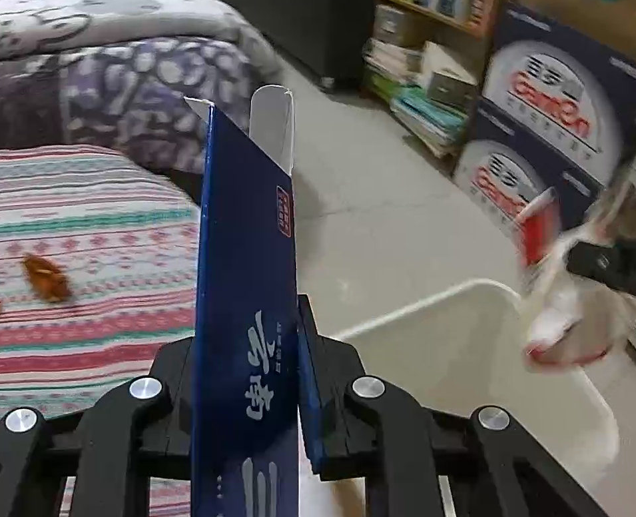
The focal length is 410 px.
1. Compared with the spot at pixel (437, 280), is the spot at pixel (200, 377) closer to the camera?
Yes.
2. Q: distance between the spot at pixel (437, 280) and the spot at pixel (200, 377)? No need to be exact.
73 centimetres.
3. How far is the spot at pixel (46, 15) from the spot at pixel (490, 188)? No need to be exact.
96 centimetres.
4. Work out how far the spot at pixel (490, 188) is from the camera's viewpoint. No need to be exact.
89 centimetres.
5. Determine whether the spot at pixel (240, 30) is located at a distance greater than 20 centimetres from the camera.
Yes.
